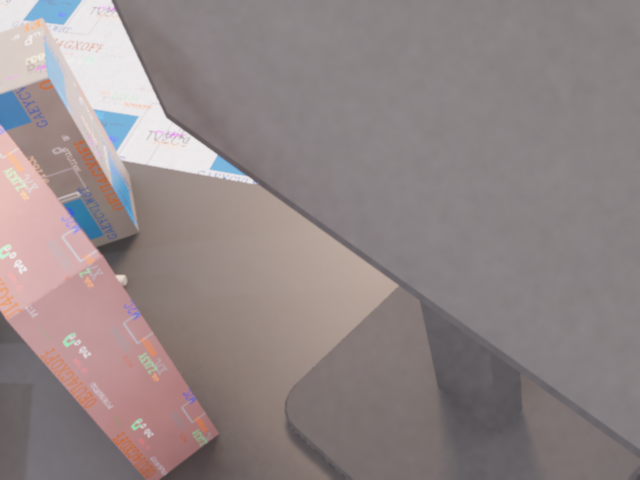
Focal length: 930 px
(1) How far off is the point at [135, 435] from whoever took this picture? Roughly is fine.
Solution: About 62 cm from the camera.
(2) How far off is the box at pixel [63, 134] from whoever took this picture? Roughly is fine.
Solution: About 71 cm from the camera.
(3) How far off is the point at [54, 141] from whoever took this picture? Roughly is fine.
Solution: About 71 cm from the camera.
